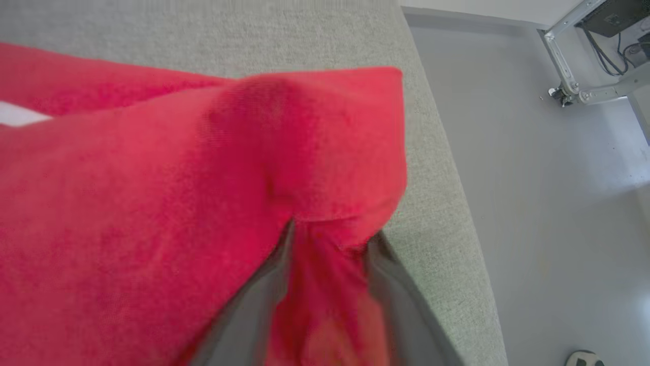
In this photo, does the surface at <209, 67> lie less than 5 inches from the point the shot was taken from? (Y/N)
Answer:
N
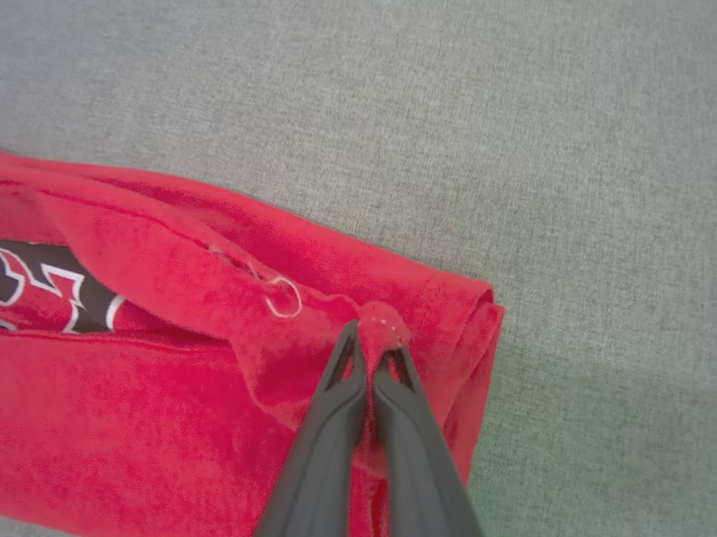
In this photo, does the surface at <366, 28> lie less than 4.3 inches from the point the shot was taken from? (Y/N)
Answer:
N
